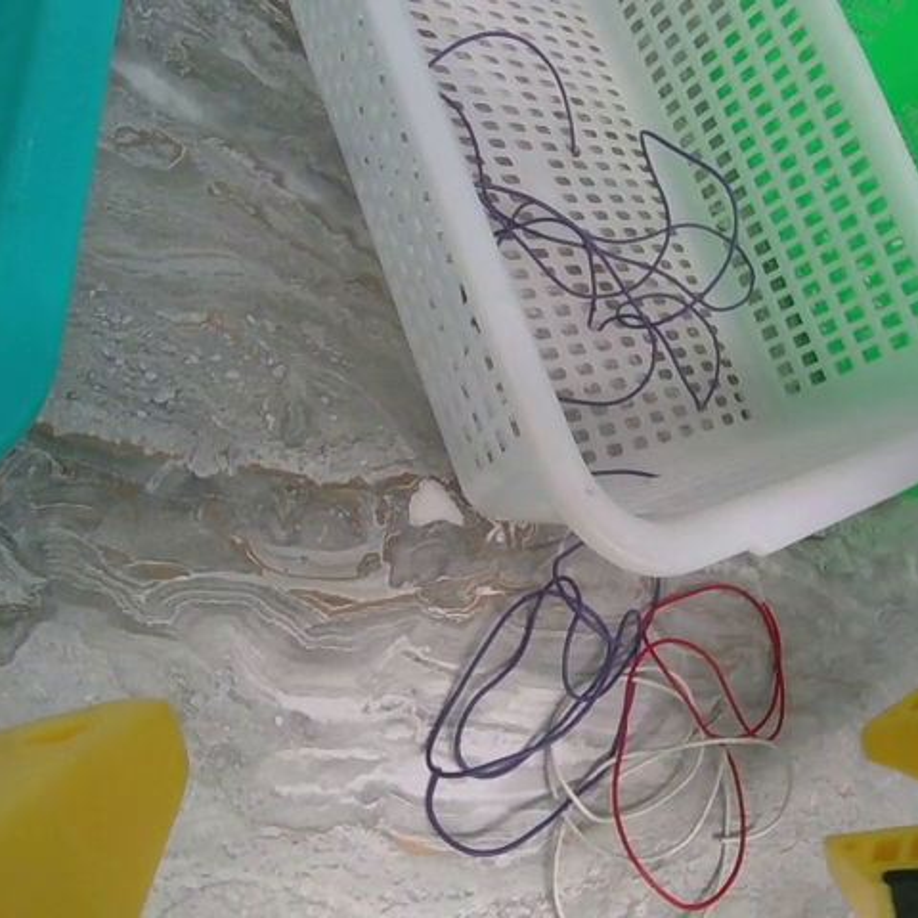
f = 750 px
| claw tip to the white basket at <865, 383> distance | 31.7 centimeters. |
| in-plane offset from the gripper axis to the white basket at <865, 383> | Right 15.0 centimeters, then down 5.1 centimeters. |
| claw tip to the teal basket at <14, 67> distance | 16.0 centimeters. |
